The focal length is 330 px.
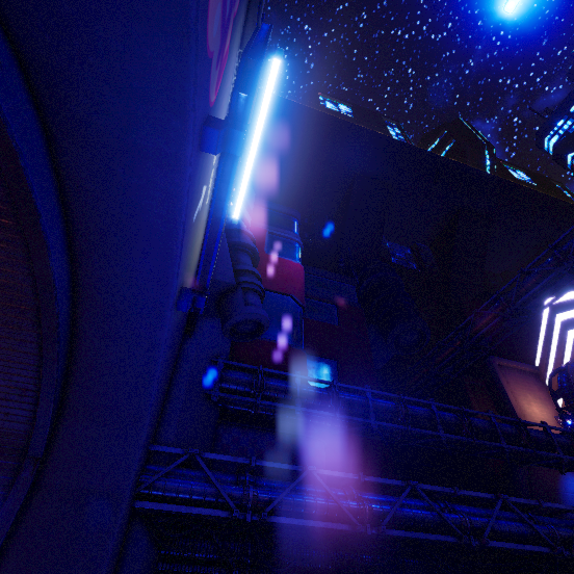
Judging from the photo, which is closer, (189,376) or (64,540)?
(64,540)

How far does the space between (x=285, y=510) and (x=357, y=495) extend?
12.7ft

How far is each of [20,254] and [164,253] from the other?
3.07 metres

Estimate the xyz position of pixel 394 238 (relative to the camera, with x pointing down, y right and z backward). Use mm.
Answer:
(-11392, 25244, -79516)

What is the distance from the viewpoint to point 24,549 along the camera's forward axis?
26.7 ft

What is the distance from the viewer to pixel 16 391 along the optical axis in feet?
29.8

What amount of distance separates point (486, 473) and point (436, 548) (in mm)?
24770

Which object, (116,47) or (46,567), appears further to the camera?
(46,567)

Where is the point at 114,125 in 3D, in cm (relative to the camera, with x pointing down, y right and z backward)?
(-271, -290, -555)

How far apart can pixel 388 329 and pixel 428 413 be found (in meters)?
22.1

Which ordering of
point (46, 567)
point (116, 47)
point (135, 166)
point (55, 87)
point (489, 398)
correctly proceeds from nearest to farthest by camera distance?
point (116, 47), point (55, 87), point (135, 166), point (46, 567), point (489, 398)

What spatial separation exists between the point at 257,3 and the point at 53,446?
13.8 m

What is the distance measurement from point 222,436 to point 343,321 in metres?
24.9

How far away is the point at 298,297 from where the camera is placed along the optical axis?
2966cm

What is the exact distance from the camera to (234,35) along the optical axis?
25.5ft

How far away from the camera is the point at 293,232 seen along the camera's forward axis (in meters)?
37.3

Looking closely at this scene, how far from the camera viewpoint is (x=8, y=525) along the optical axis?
8.13 metres

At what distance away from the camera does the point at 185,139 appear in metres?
5.67

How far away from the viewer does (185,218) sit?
7.17 metres

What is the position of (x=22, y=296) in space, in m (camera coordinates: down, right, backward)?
(0.24, -6.50, -7.96)

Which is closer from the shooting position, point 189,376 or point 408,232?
point 189,376

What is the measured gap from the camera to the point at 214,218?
8350 mm

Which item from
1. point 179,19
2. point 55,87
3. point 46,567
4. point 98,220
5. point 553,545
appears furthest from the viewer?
point 553,545
